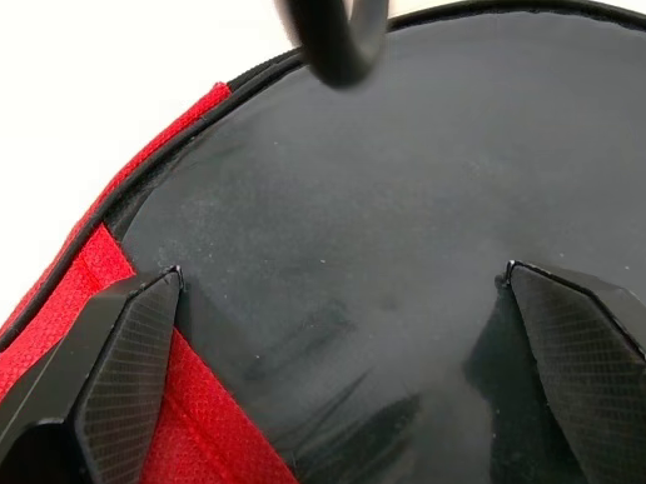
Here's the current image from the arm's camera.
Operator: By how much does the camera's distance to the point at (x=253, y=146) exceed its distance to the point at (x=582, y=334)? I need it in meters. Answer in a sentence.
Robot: The point at (x=253, y=146) is farther by 0.040 m.
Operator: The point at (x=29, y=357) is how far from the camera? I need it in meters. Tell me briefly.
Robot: Estimated at 0.090 m.
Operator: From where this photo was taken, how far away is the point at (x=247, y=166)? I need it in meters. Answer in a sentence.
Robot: That's 0.117 m.
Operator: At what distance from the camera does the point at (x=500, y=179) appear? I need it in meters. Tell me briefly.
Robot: Roughly 0.119 m from the viewpoint.
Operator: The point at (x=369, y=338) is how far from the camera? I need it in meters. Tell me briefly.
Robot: About 0.101 m from the camera.
